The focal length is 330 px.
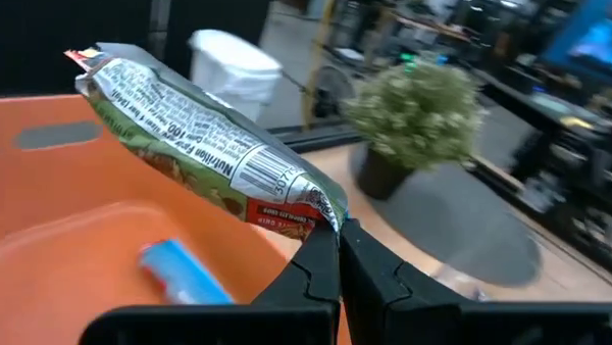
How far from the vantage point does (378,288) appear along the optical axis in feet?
0.211

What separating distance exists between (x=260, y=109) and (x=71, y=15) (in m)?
1.096

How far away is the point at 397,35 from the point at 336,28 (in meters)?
0.994

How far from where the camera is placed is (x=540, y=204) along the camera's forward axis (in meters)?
0.723

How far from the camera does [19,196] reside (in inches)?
10.10

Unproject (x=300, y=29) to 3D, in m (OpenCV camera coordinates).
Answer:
(-0.089, -2.233, 5.133)

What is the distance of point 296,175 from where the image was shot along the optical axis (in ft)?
0.356

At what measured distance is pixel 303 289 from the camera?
6.3 centimetres

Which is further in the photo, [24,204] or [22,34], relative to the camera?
[22,34]

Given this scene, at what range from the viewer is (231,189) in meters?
0.109

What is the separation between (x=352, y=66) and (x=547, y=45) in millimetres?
3469

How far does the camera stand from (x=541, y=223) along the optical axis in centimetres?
69.7

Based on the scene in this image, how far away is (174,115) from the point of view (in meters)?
0.115

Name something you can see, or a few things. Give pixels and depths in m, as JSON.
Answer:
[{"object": "granola bar", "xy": [201, 148], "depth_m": 0.111}]

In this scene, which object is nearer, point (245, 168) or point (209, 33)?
point (245, 168)

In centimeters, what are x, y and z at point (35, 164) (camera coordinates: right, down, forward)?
(-21.5, -0.6, 25.7)

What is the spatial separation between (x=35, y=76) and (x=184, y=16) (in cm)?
89.6

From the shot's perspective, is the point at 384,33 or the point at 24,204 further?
the point at 384,33
